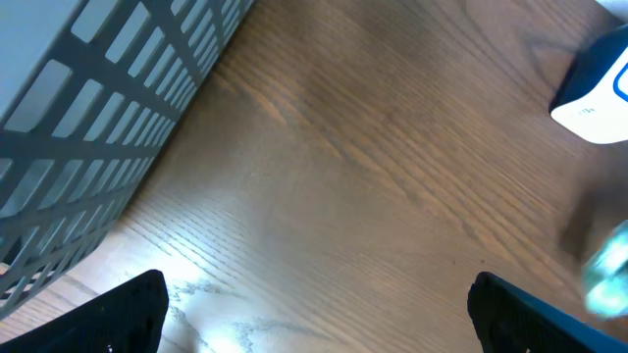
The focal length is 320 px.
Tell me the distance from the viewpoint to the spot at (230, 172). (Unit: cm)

approx. 34.1 centimetres

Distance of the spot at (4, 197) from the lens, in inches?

approx. 4.7 inches

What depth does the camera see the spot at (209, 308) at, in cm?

approx. 33.9 centimetres

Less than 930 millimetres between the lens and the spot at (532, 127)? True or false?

true

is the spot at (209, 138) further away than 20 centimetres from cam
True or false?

true

